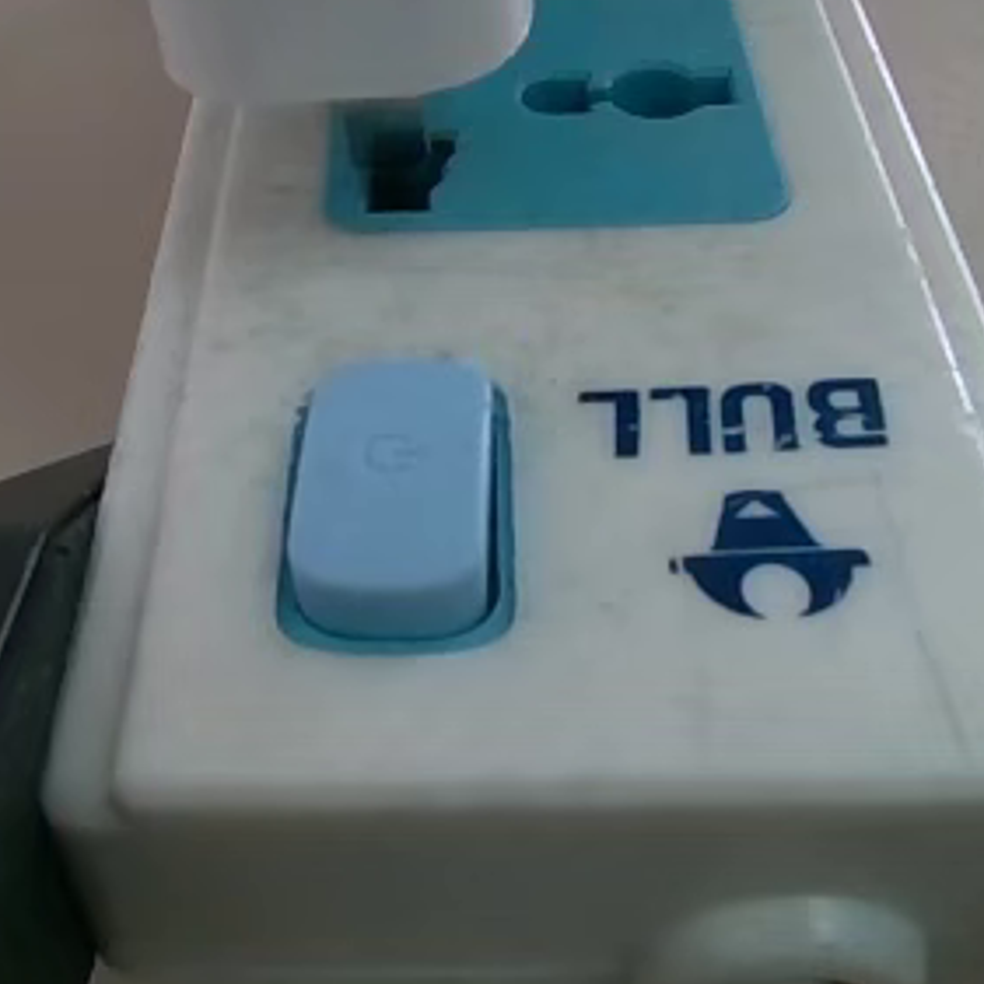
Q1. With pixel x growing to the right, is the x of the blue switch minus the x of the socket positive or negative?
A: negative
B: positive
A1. A

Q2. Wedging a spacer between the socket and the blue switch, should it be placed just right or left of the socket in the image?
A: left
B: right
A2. A

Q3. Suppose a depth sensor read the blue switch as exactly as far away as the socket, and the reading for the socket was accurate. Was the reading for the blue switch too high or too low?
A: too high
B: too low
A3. A

